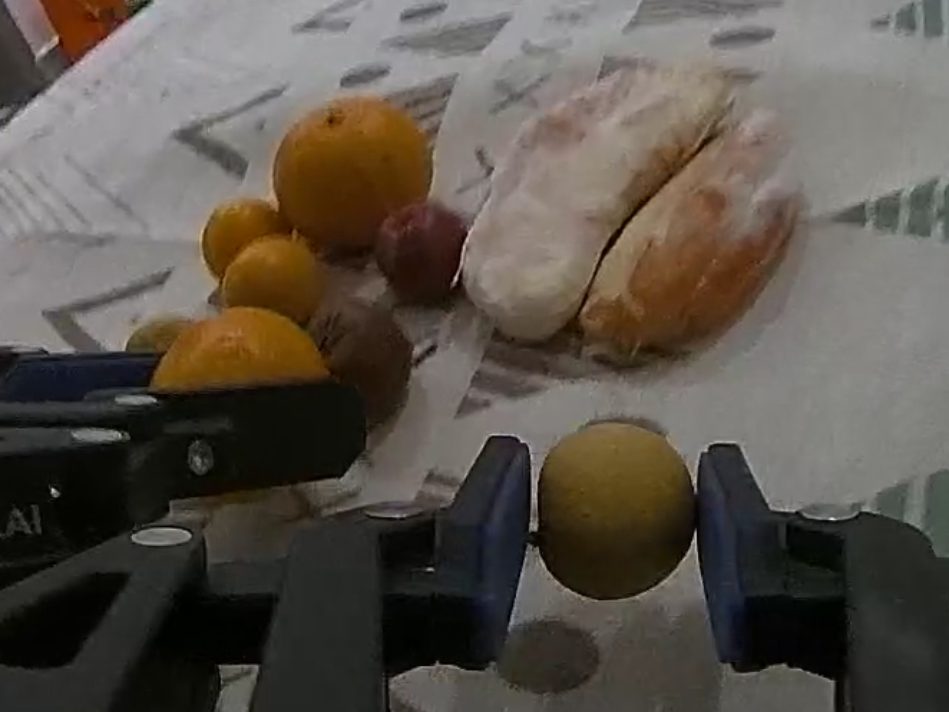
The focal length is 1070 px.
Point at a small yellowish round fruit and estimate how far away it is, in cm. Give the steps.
Position in the image: (611, 506)
Edge pixels: (615, 421), (615, 600)
Size in pixels = 600 − 421 = 179 px
Physical size ≈ 2.2 cm
Depth = focal length × physical size ÷ size in pixels = 1070 × 2.2 ÷ 179 = 13.2 cm
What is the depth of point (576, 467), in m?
0.128
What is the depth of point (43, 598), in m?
0.073
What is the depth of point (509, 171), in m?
0.257
